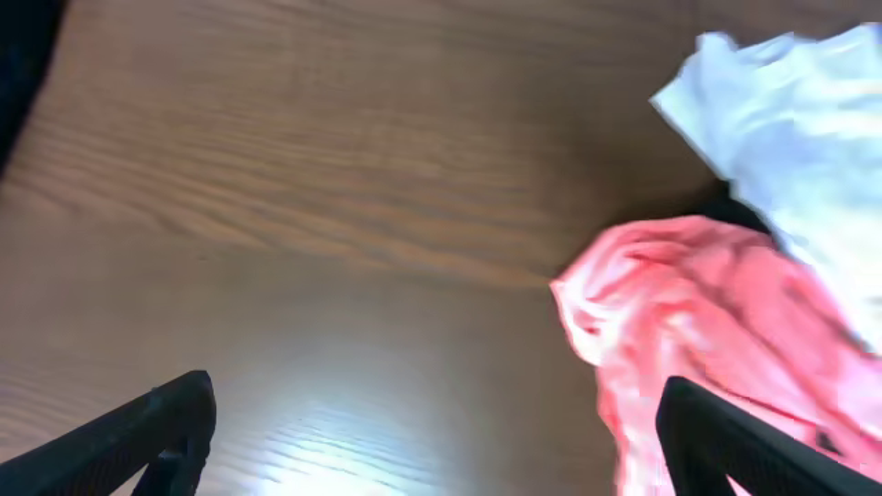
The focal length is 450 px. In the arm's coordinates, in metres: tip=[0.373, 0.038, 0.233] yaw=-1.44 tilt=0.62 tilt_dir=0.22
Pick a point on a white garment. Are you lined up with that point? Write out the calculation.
White garment: pixel (793, 131)
Spot straight below the gripper: (459, 355)
Offset right in the picture: about 0.233 m
Offset up in the picture: about 0.156 m
Picture right, in the arm's axes = (cos(yaw), sin(yaw)) = (cos(-1.44), sin(-1.44)) = (0.130, -0.991)
Picture up, in the arm's axes = (-sin(yaw), cos(yaw)) = (0.991, 0.130)
Move = offset right * picture right + offset up * picture up = 0.233 * (0.130, -0.991) + 0.156 * (0.991, 0.130) = (0.185, -0.211) m
Goal = tip + move = (0.373, 0.038) + (0.185, -0.211) = (0.558, -0.173) m
Distance to move = sqrt(0.185^2 + (-0.211)^2) = 0.281 m
Lined up (within 0.02 m)? 0.281 >= 0.02, so no
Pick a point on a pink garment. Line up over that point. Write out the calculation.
Pink garment: pixel (717, 331)
Spot straight below the gripper: (459, 355)
Offset right in the picture: about 0.153 m
Offset up in the picture: about 0.019 m
Picture right, in the arm's axes = (cos(yaw), sin(yaw)) = (cos(-1.44), sin(-1.44)) = (0.130, -0.991)
Picture up, in the arm's axes = (-sin(yaw), cos(yaw)) = (0.991, 0.130)
Move = offset right * picture right + offset up * picture up = 0.153 * (0.130, -0.991) + 0.019 * (0.991, 0.130) = (0.039, -0.149) m
Goal = tip + move = (0.373, 0.038) + (0.039, -0.149) = (0.412, -0.111) m
Distance to move = sqrt(0.039^2 + (-0.149)^2) = 0.154 m
Lined up to begin with (within 0.02 m)? 0.154 >= 0.02, so no
